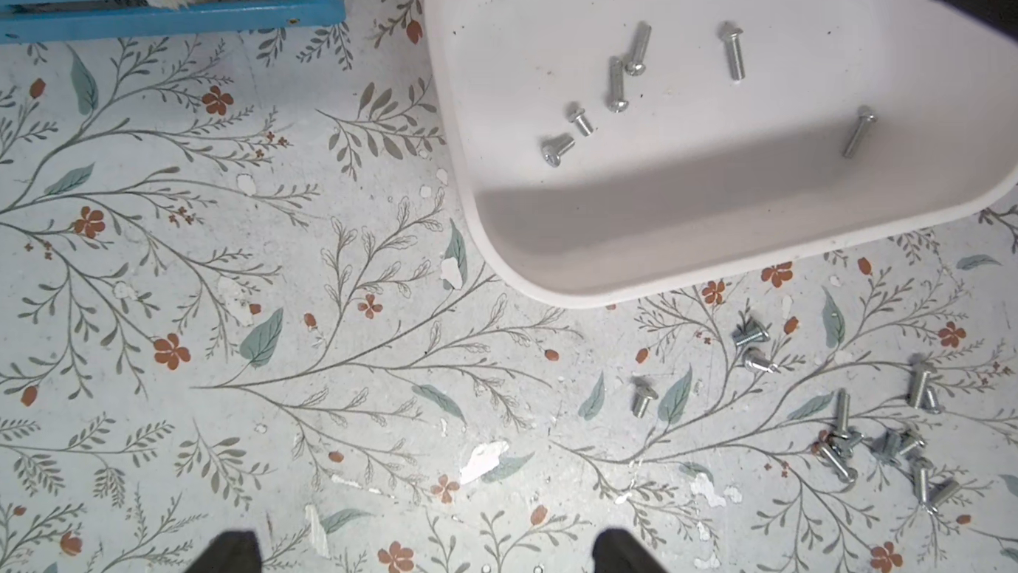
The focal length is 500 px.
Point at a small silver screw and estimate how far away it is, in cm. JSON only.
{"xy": [641, 31], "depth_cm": 25.2}
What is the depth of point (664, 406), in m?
0.27
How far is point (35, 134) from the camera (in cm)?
26.0
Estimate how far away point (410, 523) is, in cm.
27.8
